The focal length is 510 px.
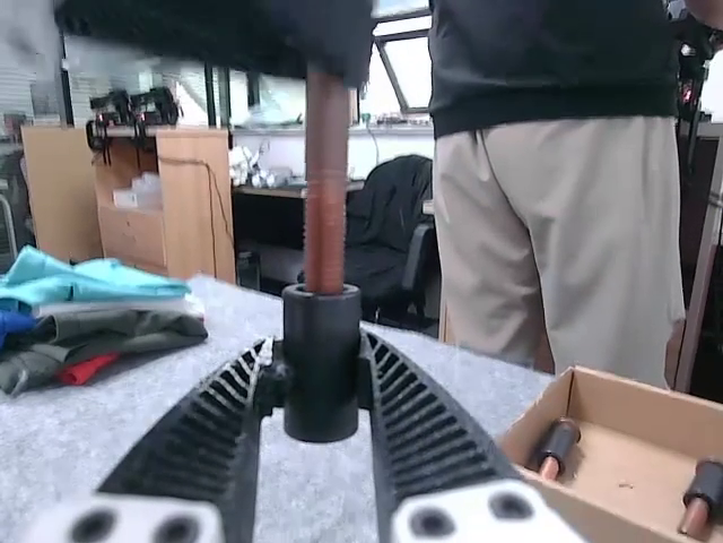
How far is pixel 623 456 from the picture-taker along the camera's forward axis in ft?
1.099

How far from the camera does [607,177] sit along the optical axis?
0.581 m

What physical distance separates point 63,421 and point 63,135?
8.124ft

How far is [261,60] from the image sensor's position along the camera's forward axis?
0.123 meters

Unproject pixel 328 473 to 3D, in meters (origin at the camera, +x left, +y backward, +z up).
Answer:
(0.016, -0.320, -0.131)

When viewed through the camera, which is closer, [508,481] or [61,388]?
[508,481]

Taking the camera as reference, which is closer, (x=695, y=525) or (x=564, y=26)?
(x=695, y=525)

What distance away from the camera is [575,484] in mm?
313

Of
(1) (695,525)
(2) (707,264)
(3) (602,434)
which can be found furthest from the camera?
(2) (707,264)

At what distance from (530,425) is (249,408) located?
28.7 centimetres

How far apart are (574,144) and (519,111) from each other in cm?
7.4

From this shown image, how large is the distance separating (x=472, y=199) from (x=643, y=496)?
0.442m

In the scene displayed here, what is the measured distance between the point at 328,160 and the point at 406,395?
6.1 cm

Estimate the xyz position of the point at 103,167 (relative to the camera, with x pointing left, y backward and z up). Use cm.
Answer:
(114.1, -234.6, 43.1)

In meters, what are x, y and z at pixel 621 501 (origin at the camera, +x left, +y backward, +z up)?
(-0.154, -0.296, -0.137)

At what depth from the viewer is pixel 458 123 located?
664 mm

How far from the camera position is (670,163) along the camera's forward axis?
23.16 inches

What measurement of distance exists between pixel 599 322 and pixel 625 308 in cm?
3.4

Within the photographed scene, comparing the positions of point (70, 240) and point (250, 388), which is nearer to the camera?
point (250, 388)

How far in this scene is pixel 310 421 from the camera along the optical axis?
0.409 feet

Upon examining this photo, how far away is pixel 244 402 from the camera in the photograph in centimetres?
10.1

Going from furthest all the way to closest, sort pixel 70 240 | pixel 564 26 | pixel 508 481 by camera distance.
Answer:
pixel 70 240, pixel 564 26, pixel 508 481

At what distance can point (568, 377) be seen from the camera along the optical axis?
38.8 centimetres
